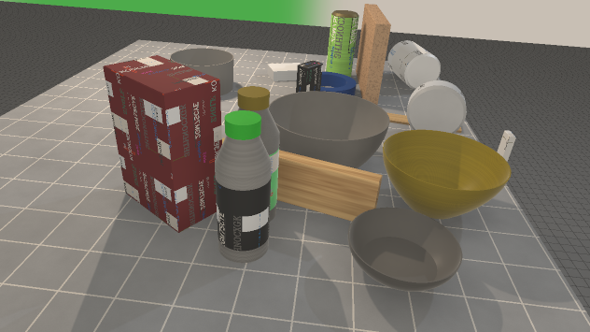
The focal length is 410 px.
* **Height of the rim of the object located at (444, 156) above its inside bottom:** 2.3 inches
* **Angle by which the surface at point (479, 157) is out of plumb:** 20 deg
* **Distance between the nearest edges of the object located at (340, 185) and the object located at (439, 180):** 0.6 inches
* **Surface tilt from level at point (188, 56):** 88 deg
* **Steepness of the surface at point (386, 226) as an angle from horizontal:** 50 deg
